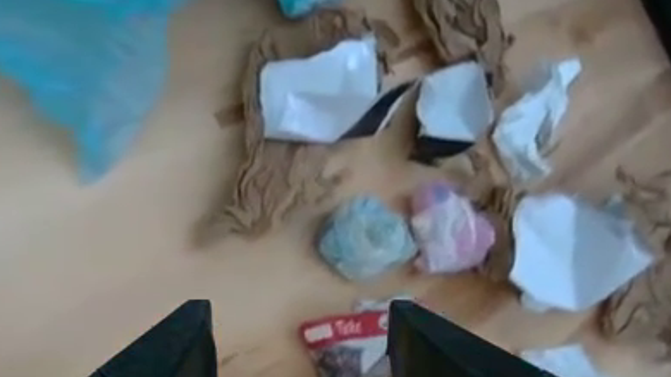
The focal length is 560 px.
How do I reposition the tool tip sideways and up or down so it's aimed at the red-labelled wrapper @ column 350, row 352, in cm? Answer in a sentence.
For a straight-on approach to the red-labelled wrapper @ column 350, row 352, shift the end effector 3.8 cm to the right and 10.0 cm down.
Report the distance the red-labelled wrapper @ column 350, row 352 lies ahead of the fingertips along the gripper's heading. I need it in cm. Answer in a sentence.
In the gripper's forward direction, the gap from the tips to the red-labelled wrapper @ column 350, row 352 measures 14.9 cm.
